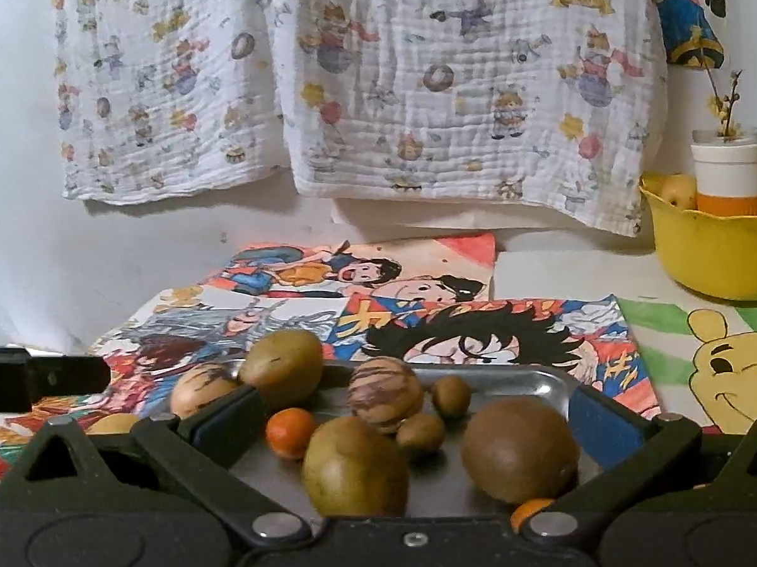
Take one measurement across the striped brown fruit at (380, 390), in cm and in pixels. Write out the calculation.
True span ≈ 4.3 cm
Edge pixels: (361, 365), (404, 420)
Span in the image = √((404 − 361)² + (420 − 365)²) = 70 px
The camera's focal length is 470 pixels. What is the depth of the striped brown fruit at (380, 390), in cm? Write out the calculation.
Distance from the camera = focal length × true span ÷ span in the image = 470 × 4.3 ÷ 70 = 28.9 cm
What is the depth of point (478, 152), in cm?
53.4
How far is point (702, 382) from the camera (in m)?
0.29
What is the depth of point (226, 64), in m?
0.54
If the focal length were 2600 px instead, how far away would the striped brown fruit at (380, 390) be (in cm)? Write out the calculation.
Distance from the camera = focal length × true span ÷ span in the image = 2600 × 4.3 ÷ 70 = 159.7 cm
